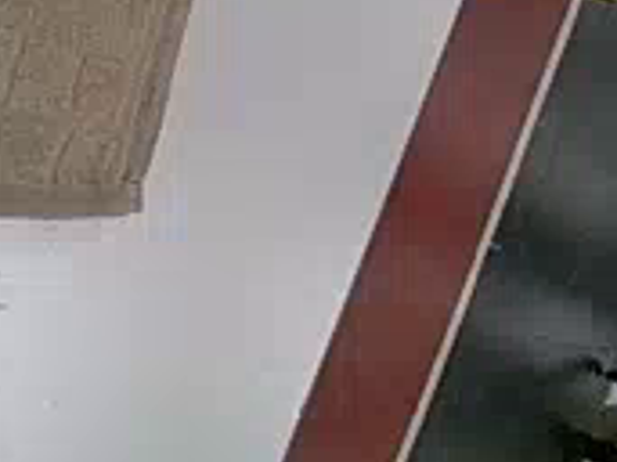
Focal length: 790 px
Operator: checking depth order, point (561, 330) or point (95, 52) nearer the camera?
Robot: Pretty sure it's point (95, 52).
Operator: Compare point (185, 243) with point (496, 326): which one is closer to the camera?
Robot: It's point (185, 243).
Operator: does point (423, 301) sit further than 6 meters away from the lens
True or false?
Robot: false
Operator: Tell me how far into the scene point (348, 424) sits, measured from the camera.
Robot: I'd say 2.69 meters.
Operator: Could you estimate how far point (431, 258) is from the camera?
Robot: The depth is 2.80 meters.
